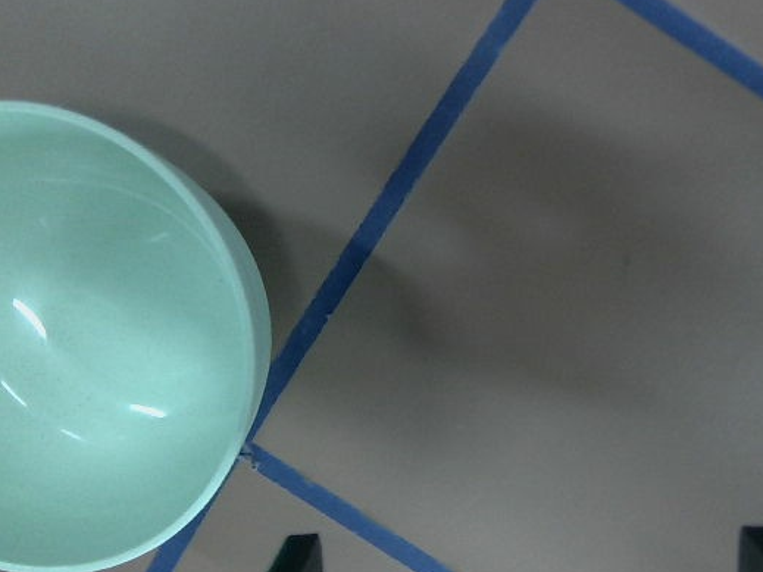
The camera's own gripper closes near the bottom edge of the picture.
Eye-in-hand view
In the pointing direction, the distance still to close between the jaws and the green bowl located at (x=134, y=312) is 11 cm.
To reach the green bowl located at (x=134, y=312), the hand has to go left.
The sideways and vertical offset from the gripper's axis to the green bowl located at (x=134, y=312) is 14 cm to the left and 4 cm up.
